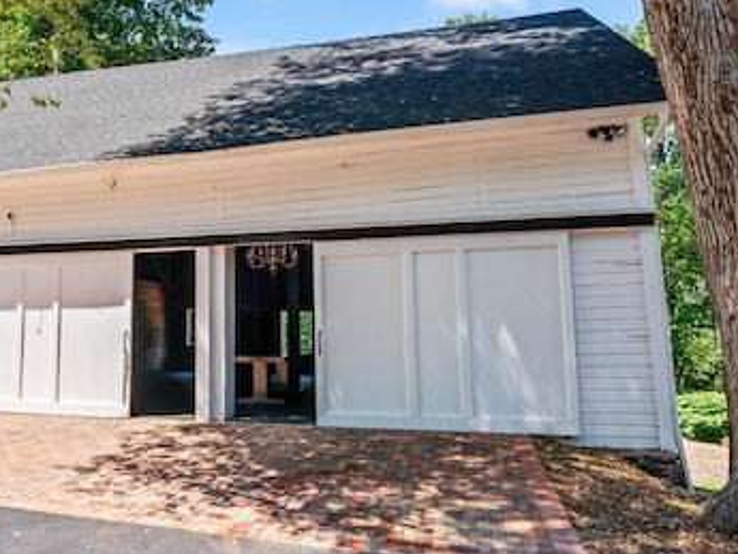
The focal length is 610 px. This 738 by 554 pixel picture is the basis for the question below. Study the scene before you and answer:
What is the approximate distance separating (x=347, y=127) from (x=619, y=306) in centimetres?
363

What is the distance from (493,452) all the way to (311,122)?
4.41m

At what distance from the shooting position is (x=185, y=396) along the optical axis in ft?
32.7

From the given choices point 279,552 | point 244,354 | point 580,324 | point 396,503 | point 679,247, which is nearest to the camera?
point 279,552

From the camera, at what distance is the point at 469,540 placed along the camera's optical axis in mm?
4284

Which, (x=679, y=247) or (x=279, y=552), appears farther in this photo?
(x=679, y=247)

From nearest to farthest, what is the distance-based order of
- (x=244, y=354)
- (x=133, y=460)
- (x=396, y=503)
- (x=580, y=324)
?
(x=396, y=503) → (x=133, y=460) → (x=580, y=324) → (x=244, y=354)

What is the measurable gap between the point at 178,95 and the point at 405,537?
27.7 feet

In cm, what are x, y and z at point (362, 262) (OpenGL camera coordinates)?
(-14, 19, -781)

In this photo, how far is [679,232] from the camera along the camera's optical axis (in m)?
24.7

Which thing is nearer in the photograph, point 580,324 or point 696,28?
point 696,28

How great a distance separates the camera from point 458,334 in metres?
7.52

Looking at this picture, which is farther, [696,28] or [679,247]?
[679,247]

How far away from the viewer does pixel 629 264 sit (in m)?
7.38

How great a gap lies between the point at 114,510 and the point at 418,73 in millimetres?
7122

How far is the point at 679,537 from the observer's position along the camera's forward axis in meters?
4.51

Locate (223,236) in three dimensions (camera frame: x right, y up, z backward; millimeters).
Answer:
(-1997, 552, -8068)

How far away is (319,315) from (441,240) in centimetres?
174

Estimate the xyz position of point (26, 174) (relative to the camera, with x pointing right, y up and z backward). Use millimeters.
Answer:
(-4877, 1468, -7973)

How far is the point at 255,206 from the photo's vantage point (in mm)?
8101

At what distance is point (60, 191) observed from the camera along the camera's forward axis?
335 inches

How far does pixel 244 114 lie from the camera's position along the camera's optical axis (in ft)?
28.3

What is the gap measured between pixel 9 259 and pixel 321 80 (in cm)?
558
